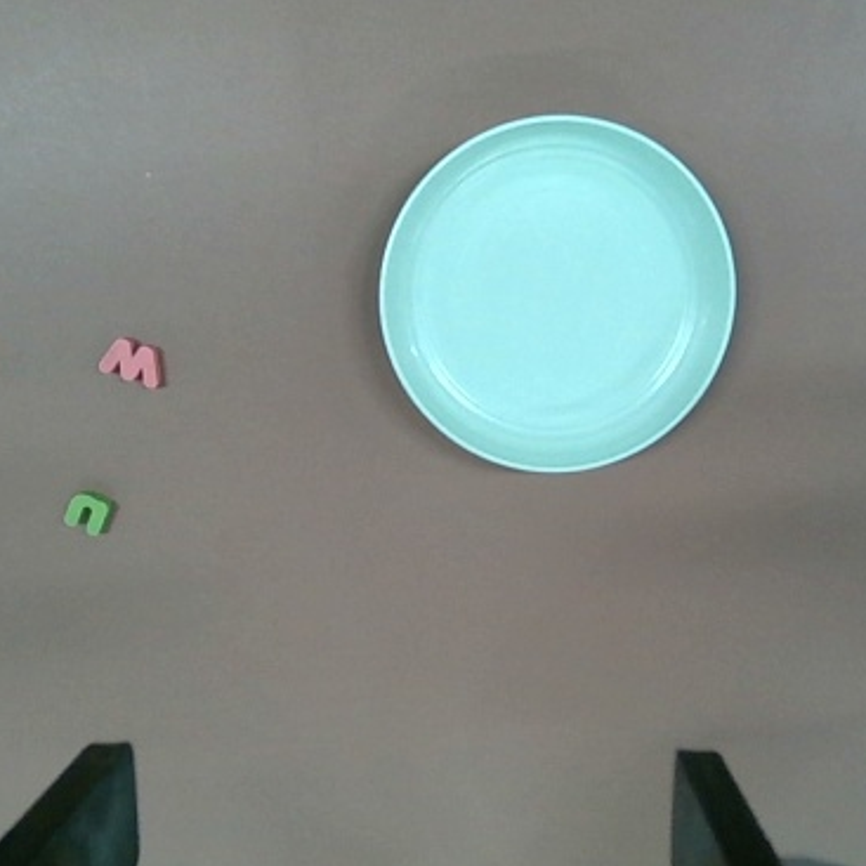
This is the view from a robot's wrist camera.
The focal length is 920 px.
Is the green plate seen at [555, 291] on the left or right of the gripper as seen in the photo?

right

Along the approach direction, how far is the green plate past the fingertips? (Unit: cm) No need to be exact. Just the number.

38

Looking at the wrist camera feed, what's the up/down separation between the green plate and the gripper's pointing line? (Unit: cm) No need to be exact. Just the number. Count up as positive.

+10

